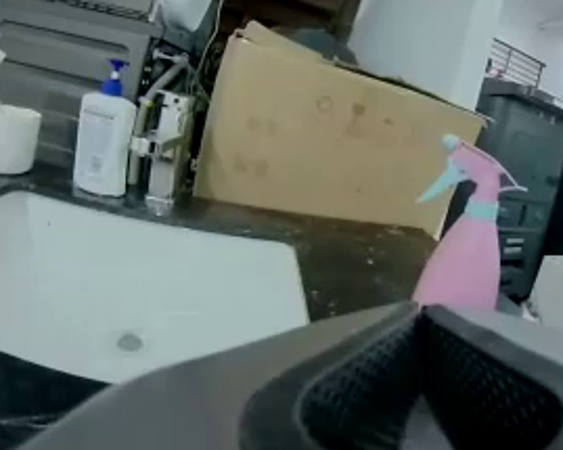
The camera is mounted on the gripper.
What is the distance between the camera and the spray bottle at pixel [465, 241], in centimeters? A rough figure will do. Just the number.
25

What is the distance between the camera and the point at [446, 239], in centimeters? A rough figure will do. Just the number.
27

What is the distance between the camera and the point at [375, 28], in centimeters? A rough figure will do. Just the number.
155

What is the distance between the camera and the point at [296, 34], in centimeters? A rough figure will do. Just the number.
128

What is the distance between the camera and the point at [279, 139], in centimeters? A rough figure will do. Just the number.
56

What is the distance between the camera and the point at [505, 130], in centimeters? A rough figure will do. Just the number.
86

